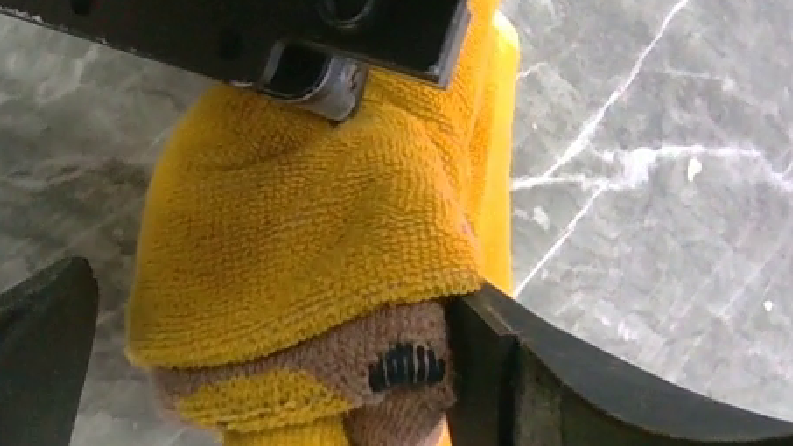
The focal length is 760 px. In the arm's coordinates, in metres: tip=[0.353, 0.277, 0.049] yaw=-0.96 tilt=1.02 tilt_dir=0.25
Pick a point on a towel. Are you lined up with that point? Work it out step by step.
Towel: pixel (322, 224)
Where the gripper would land if lowered vertically: (262, 282)
Offset right in the image ≈ -0.003 m
Offset up in the image ≈ 0.010 m
Image right, in the arm's axes = (cos(yaw), sin(yaw)) = (cos(-0.96), sin(-0.96)) = (0.574, -0.819)
Image up, in the arm's axes = (-sin(yaw), cos(yaw)) = (0.819, 0.574)
Move = offset right * image right + offset up * image up = -0.003 * (0.574, -0.819) + 0.010 * (0.819, 0.574) = (0.006, 0.008) m
New position = tip + move = (0.353, 0.277) + (0.006, 0.008) = (0.359, 0.285) m
Distance to move = sqrt(0.006^2 + 0.008^2) = 0.010 m
Lined up (within 0.02 m)? 0.010 < 0.02, so yes
